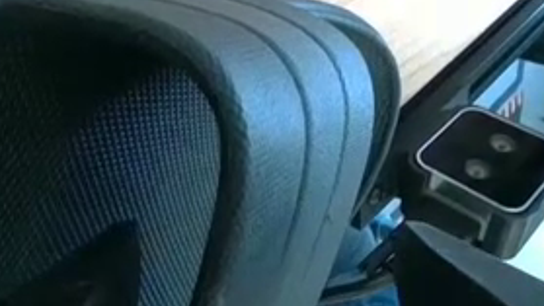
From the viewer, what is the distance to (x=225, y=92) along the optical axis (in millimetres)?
78

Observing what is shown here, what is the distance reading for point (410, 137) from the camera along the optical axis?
24.4 cm

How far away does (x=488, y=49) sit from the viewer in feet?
0.94

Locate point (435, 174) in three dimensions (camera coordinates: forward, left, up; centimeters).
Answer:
(23.1, -5.7, -0.7)

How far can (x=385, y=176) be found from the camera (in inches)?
9.25

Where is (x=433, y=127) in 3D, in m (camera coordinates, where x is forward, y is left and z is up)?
(0.247, -0.060, 0.010)

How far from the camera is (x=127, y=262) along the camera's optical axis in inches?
3.57

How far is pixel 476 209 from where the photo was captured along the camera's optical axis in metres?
0.23

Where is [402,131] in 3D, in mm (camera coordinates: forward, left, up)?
(245, -48, 8)

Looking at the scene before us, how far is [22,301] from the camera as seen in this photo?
2.75 inches

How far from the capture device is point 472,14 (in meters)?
0.27

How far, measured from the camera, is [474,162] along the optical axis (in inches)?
9.27
